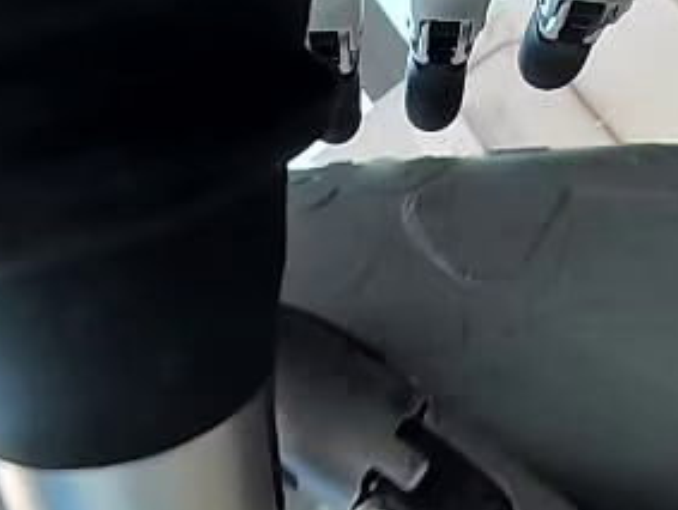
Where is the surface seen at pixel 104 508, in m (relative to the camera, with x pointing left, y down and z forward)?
(0.021, 0.023, 0.063)

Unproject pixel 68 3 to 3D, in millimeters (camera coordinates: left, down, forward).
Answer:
(18, -17, 46)

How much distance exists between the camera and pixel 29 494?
6.3 cm

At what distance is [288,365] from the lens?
80 mm

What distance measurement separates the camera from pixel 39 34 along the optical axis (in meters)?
0.046

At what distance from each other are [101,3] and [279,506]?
0.054m

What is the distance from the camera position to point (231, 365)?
6.5 centimetres

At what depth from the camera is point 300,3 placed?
0.063m

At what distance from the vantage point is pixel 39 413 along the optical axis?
59 mm

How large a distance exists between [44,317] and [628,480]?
70 mm

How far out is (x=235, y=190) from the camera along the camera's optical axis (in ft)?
0.192

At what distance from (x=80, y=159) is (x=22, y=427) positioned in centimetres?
2.5

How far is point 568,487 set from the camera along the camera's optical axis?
0.296ft

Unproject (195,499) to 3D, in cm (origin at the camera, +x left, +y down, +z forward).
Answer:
(1.3, 2.3, 6.7)

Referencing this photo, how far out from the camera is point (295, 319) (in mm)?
85

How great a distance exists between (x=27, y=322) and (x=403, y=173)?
0.058 m

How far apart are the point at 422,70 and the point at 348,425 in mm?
97
